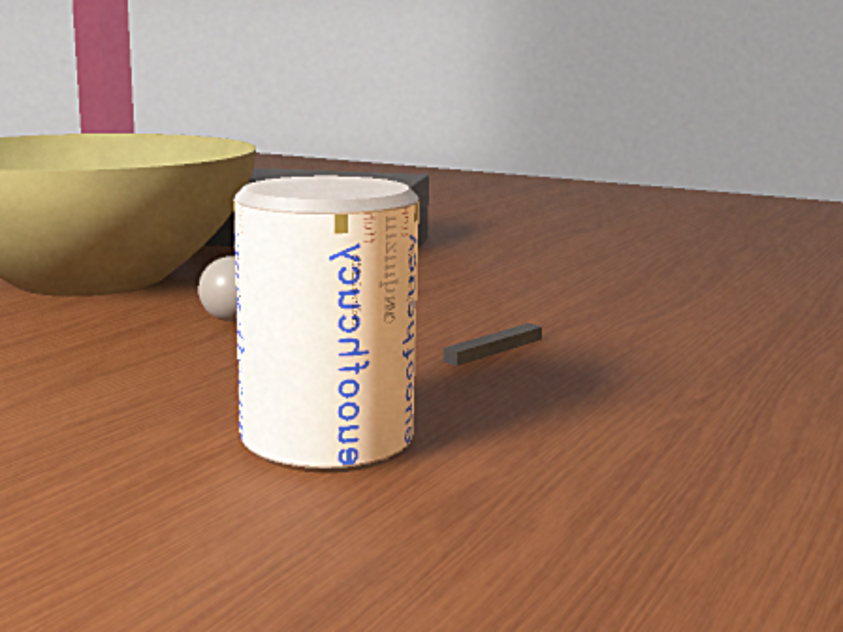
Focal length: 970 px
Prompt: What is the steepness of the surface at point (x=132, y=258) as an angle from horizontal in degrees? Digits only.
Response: 45

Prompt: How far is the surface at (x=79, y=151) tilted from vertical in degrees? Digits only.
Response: 15

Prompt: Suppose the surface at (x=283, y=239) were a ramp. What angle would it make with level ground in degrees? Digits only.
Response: 90

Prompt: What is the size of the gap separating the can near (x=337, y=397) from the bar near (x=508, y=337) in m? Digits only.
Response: 0.085

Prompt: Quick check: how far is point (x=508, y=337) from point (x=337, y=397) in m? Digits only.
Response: 0.193

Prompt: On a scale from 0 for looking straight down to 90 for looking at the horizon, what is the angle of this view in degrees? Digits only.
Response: 74

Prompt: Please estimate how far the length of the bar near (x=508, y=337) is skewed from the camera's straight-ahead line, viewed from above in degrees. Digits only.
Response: 43

